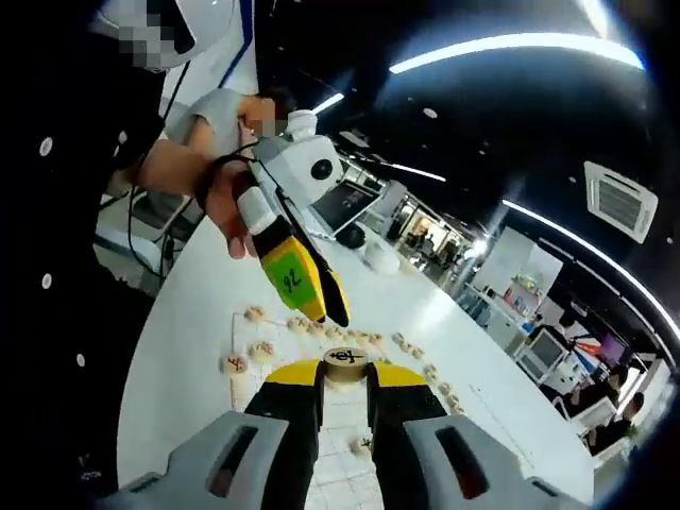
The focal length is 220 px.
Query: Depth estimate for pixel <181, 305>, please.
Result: Approximately 8.1 in
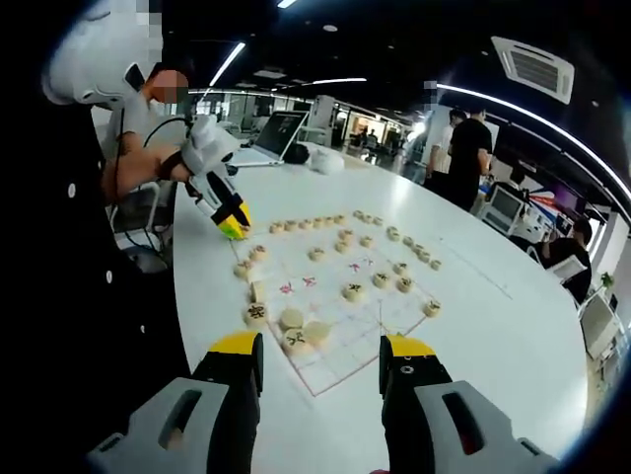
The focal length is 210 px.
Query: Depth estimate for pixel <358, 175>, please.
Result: Approximately 36.9 in
